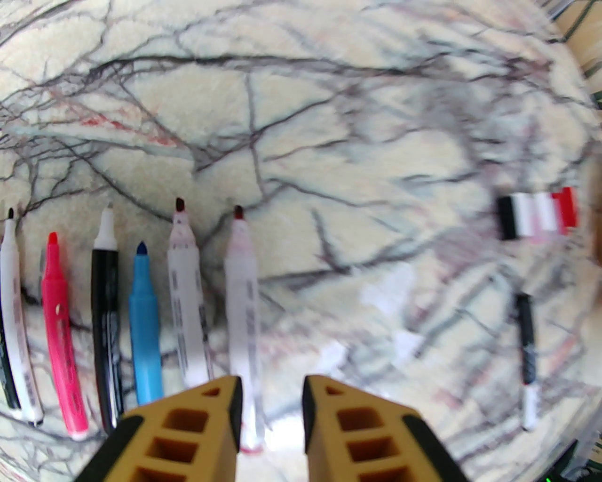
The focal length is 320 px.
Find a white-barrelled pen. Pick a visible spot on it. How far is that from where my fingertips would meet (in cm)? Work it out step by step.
Where the fingertips would meet: at (257, 376), depth ≈ 9.2 cm
White-barrelled pen: at (241, 261), depth ≈ 14.9 cm
Ahead = object depth - fingertip depth = 14.9 - 9.2 = 5.7 cm
Right of the fingertips ≈ -1.0 cm
Down from the fingertips ≈ -3.1 cm
Total distance = √(ahead² + right² + down²) = √(5.7² + (-1.0)² + (-3.1)²) = 6.6 cm
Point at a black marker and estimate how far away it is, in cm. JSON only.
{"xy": [105, 256], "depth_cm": 13.6}
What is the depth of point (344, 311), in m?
0.159
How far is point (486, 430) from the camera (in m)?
0.160
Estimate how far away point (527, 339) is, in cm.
15.8
